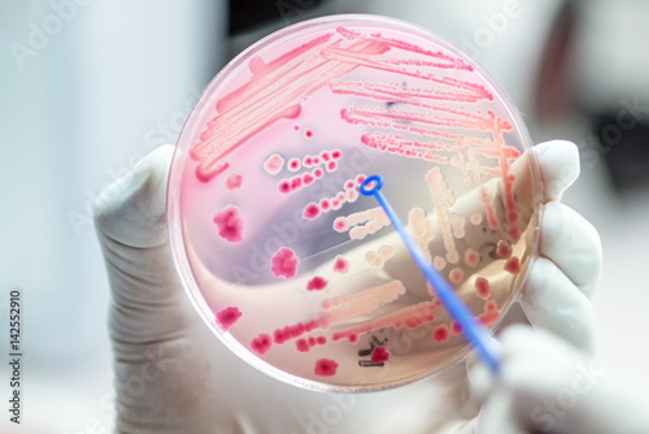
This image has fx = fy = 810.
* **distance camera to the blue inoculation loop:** 18.6 centimeters
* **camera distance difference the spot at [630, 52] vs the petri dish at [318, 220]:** 5.5 centimeters
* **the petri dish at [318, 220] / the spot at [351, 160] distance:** 1.6 centimeters
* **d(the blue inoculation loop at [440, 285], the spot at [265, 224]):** 4.3 centimeters
